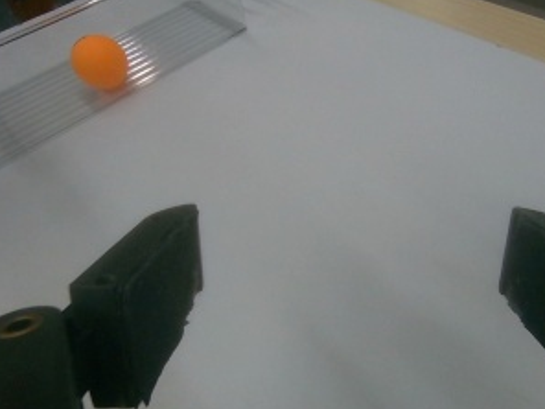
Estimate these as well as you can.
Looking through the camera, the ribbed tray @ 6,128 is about 13 in away.
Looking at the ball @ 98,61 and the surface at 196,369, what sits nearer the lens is the surface at 196,369.
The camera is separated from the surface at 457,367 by 7 in.
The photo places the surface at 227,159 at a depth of 11 in.
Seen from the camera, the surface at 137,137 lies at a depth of 12 in.
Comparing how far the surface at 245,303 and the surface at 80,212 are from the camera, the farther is the surface at 80,212.
